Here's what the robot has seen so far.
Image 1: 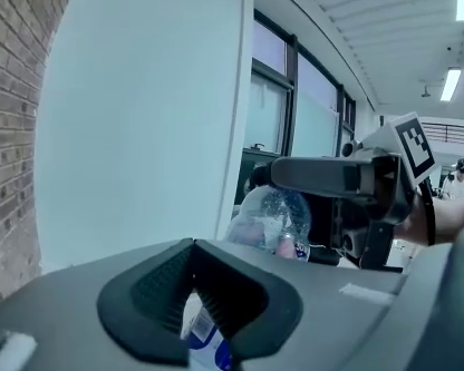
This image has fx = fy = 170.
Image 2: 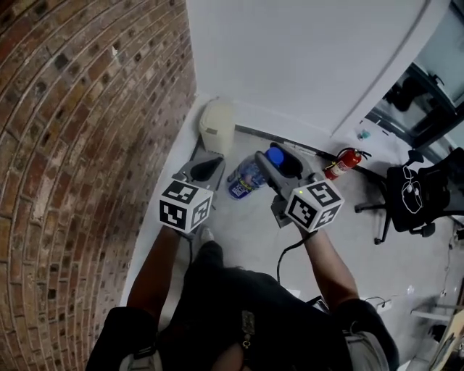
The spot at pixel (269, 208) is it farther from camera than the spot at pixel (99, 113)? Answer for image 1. no
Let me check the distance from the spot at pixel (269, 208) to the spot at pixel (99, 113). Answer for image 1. 818 millimetres
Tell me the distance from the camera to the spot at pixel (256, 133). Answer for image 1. 1644 millimetres
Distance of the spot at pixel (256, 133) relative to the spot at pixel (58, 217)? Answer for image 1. 1684 millimetres
